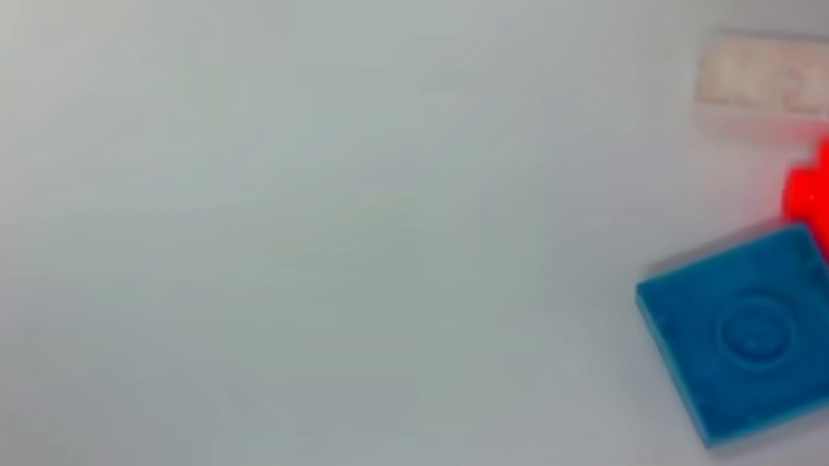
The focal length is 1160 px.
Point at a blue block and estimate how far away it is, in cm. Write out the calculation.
Position in the image: (757, 328)
Opposite edges: (719, 250), (796, 417)
Span in the image = √((796 − 719)² + (417 − 250)²) = 184 px
True span ≈ 3.2 cm
Distance = focal length × true span ÷ span in the image = 1160 × 3.2 ÷ 184 = 20.2 cm
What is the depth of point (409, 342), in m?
0.226
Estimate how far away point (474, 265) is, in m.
0.228
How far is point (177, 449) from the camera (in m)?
0.229
